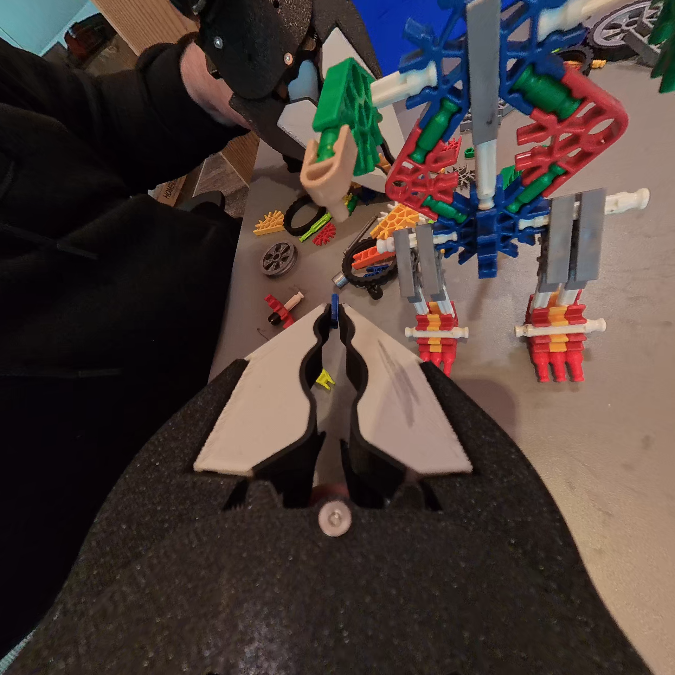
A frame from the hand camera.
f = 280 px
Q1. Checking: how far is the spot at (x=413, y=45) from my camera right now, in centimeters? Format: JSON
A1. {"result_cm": 27.0}

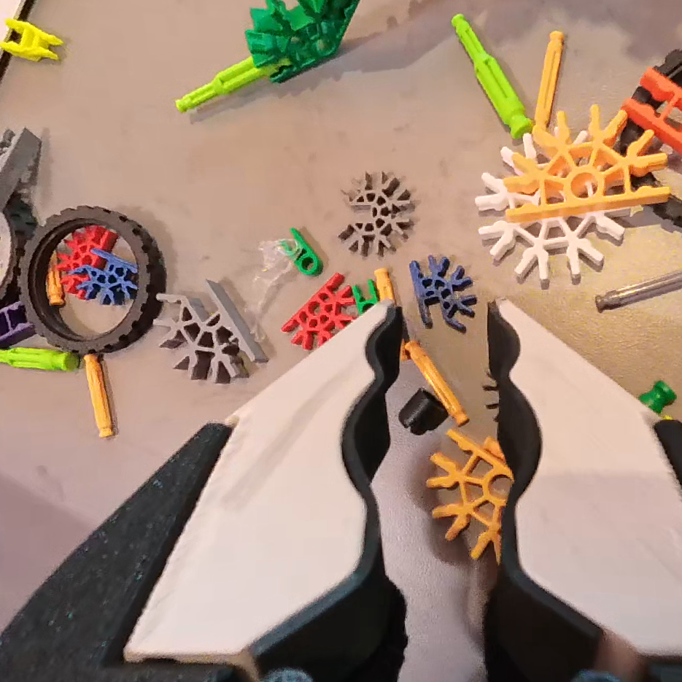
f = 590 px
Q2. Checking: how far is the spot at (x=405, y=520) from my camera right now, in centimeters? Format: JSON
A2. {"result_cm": 15.4}

